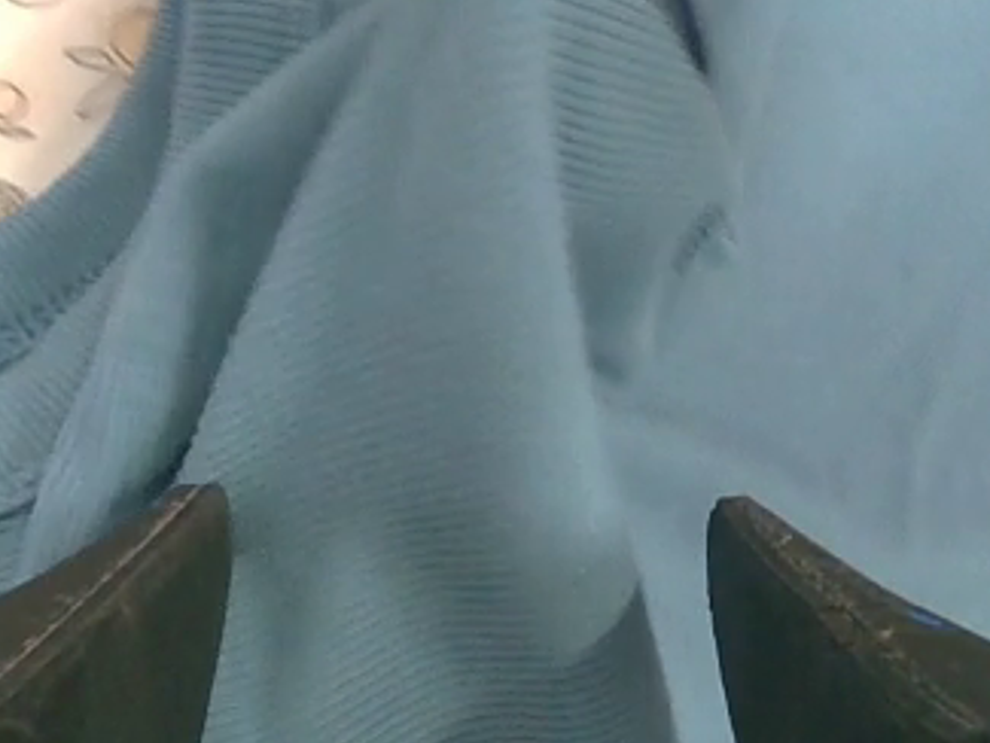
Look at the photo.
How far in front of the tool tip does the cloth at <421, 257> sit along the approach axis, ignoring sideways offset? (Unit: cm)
Approximately 0.9 cm.
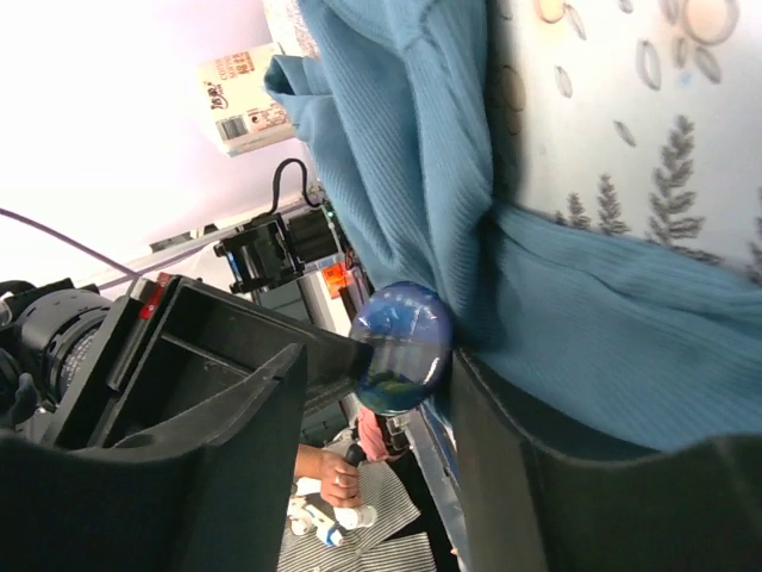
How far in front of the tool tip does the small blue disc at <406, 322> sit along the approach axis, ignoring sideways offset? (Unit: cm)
Approximately 0.9 cm.
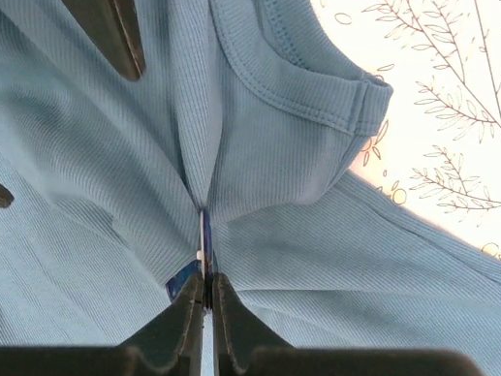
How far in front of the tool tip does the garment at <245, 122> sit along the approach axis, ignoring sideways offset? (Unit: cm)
Approximately 6.8 cm.
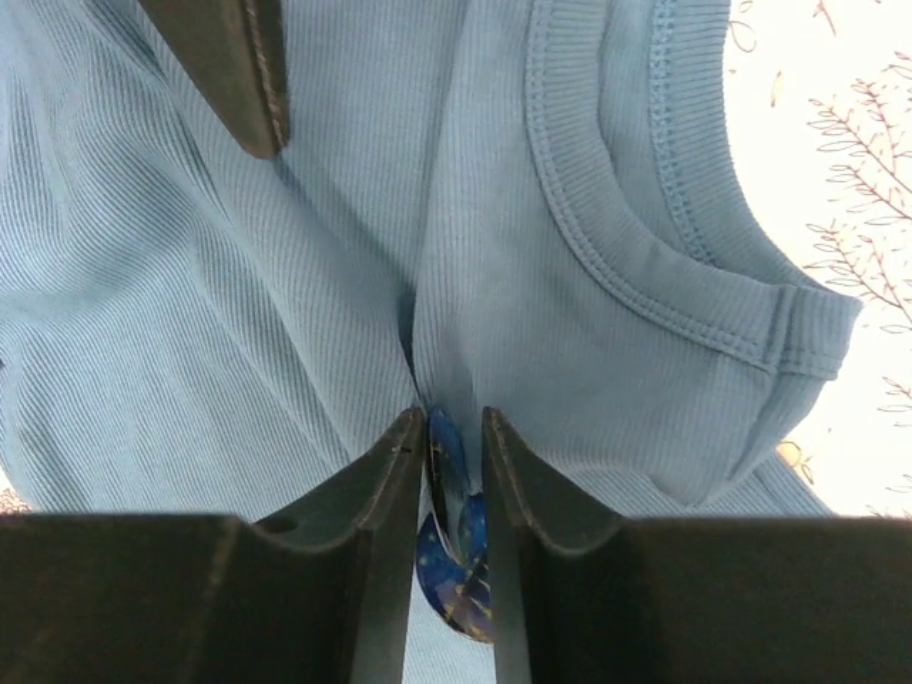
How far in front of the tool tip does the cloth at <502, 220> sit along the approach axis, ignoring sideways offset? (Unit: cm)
Approximately 4.0 cm.
